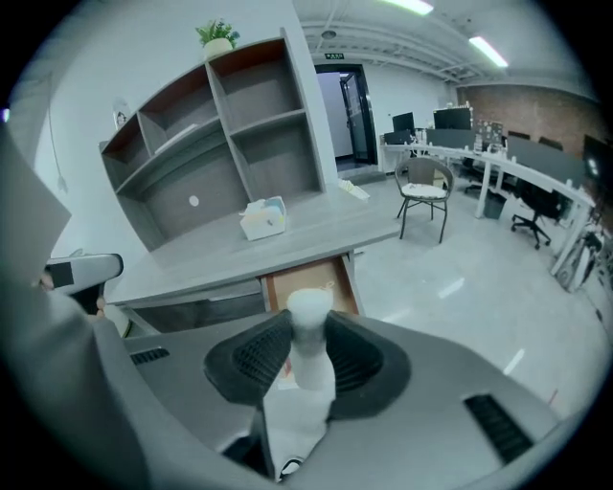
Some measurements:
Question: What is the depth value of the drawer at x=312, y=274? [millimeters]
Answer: 341

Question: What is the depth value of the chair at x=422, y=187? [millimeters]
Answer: 1116

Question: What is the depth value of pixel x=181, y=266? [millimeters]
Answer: 299

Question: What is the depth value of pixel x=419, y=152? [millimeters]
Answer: 1795

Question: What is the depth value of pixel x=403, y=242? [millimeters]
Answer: 1199

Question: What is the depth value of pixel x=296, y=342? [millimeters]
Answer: 103

